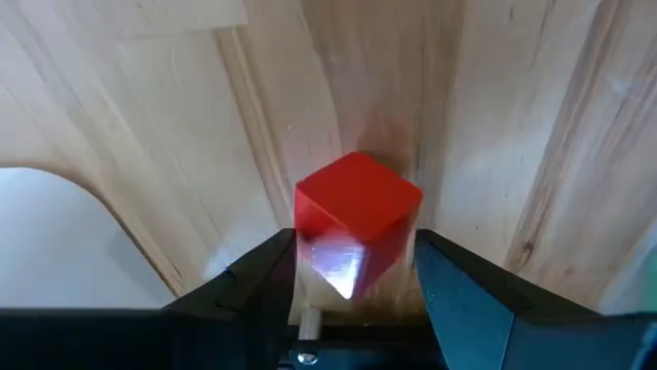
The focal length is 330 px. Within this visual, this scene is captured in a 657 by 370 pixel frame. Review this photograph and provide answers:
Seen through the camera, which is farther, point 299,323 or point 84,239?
point 299,323

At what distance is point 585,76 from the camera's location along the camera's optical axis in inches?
3.67

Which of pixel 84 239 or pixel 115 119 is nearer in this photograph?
pixel 115 119

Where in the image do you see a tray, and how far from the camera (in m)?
(62, 236), 0.127 m

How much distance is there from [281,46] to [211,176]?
0.194ft

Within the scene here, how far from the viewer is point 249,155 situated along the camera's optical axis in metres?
0.121

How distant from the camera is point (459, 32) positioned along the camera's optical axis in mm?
88

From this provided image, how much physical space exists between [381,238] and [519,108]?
0.194ft

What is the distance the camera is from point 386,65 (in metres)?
0.095

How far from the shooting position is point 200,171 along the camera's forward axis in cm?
12.7

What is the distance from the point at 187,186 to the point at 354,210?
76 mm

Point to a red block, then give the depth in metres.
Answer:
[357,222], 0.091 metres

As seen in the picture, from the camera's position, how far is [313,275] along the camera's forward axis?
169 mm

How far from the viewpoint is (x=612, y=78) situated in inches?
3.67

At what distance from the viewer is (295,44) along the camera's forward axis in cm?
9.3

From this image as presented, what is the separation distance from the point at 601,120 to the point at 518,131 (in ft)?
0.078

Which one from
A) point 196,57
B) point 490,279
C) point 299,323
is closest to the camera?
point 490,279

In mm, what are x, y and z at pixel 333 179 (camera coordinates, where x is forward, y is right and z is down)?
(102, 1, -3)

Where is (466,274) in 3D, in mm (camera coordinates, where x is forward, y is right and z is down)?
(75, 31, 20)
